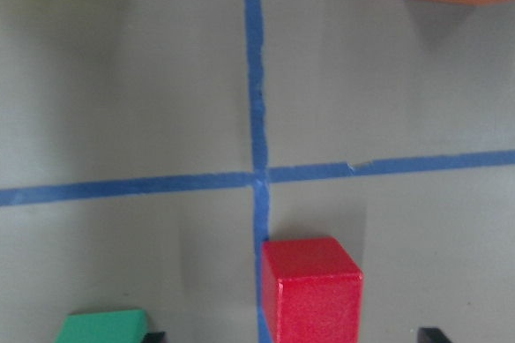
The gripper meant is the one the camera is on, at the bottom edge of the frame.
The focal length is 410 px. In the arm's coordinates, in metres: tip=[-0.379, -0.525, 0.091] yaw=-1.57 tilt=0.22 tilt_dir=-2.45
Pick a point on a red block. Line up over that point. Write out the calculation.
Red block: at (312, 281)
Spot straight below the gripper: (254, 239)
Gap right in the image ≈ 0.025 m
Gap up in the image ≈ -0.007 m
Image right, in the arm's axes = (cos(yaw), sin(yaw)) = (cos(-1.57), sin(-1.57)) = (0.001, -1.000)
Image up, in the arm's axes = (-sin(yaw), cos(yaw)) = (1.000, 0.001)
Move = gap right × image right + gap up × image up = 0.025 × (0.001, -1.000) + (-0.007) × (1.000, 0.001) = (-0.007, -0.025) m
Target = tip + move = (-0.379, -0.525) + (-0.007, -0.025) = (-0.386, -0.550) m
Distance to move = √((-0.007)² + (-0.025)²) = 0.026 m
Lined up to begin with (within 0.02 m)? 0.026 ≥ 0.02, so no
